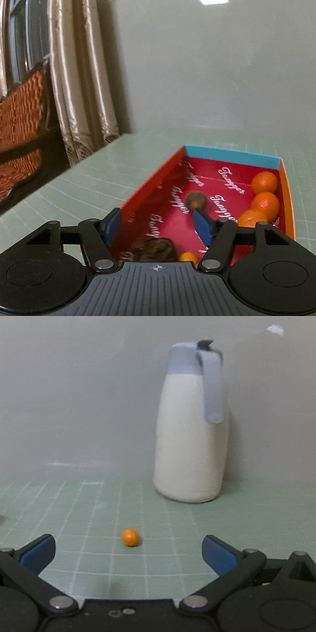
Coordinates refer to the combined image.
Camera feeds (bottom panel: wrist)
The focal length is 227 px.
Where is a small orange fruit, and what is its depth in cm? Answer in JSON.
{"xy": [129, 537], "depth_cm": 26.3}
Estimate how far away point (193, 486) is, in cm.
36.2
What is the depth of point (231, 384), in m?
0.420
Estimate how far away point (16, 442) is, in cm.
49.0
